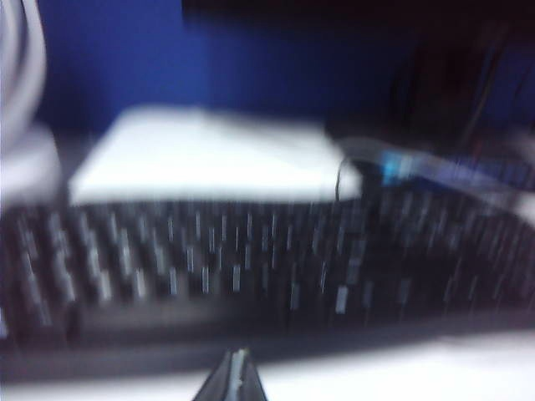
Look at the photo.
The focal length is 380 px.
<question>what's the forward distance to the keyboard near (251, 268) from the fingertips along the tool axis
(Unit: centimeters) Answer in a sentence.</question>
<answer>The gripper's remaining advance to be level with the keyboard near (251, 268) is 13.0 cm.</answer>
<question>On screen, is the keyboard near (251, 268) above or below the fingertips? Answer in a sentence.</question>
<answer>In the 2D image, the keyboard near (251, 268) is above the fingertips.</answer>
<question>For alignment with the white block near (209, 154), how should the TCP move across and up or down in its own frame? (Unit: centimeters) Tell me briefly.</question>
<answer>Move 6.8 cm left and 8.2 cm down.</answer>
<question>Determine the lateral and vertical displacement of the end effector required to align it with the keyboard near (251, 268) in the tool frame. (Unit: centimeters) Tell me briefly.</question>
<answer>Move 0.7 cm left and 7.8 cm down.</answer>
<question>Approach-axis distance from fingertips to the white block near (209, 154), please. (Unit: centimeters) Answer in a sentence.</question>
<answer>The along-axis distance from the fingertips to the white block near (209, 154) works out to 33.8 cm.</answer>
